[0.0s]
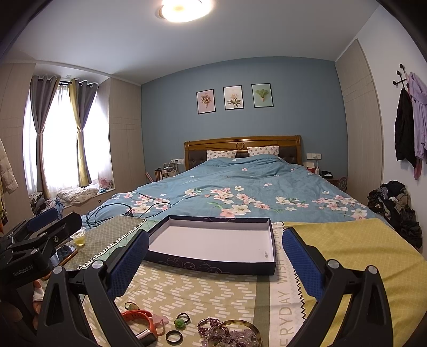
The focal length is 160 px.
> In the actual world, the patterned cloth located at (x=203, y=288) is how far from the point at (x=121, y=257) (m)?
Roughly 0.22 m.
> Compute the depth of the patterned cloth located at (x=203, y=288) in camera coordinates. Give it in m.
Roughly 0.24 m.
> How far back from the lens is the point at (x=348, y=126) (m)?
Roughly 1.82 m.
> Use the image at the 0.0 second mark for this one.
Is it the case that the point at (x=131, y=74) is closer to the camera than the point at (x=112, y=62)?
No.
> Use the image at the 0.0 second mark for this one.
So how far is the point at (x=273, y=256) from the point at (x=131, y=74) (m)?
Roughly 3.22 m.
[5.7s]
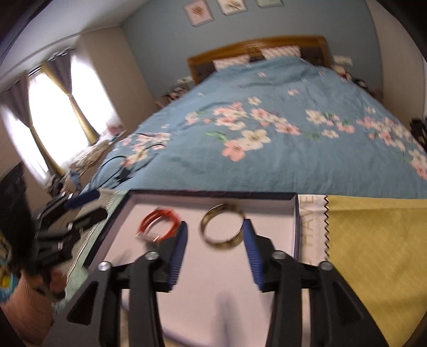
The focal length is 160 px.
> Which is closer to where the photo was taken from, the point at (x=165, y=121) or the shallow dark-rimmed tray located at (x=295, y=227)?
The shallow dark-rimmed tray located at (x=295, y=227).
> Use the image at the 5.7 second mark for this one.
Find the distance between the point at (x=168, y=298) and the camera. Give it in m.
Roughly 0.16 m.
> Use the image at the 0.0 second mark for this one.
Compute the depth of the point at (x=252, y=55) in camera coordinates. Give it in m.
Roughly 1.99 m.
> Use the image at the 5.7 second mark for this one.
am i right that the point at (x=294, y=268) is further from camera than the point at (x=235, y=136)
No.
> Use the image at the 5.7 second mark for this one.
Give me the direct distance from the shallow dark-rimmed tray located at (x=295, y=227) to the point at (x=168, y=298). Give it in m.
Roughly 0.17 m.
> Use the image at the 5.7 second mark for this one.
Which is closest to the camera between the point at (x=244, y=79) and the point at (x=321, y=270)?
The point at (x=321, y=270).
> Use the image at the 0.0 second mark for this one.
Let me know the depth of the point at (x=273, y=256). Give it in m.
Roughly 0.28 m.
